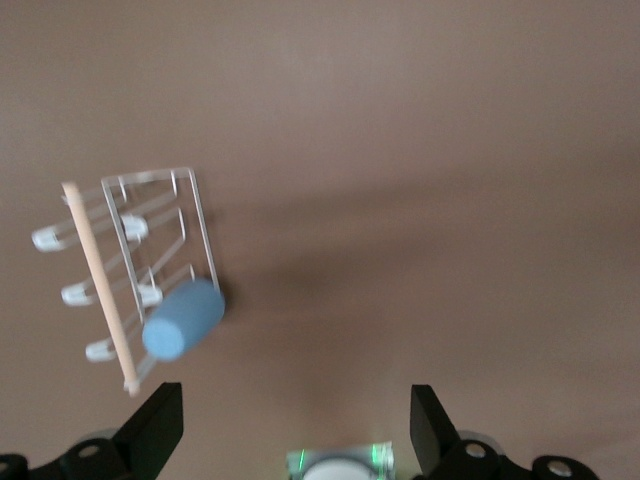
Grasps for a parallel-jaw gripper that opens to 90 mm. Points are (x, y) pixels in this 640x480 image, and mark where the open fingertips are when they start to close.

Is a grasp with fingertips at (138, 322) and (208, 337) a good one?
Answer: Yes

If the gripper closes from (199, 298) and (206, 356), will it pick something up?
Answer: No

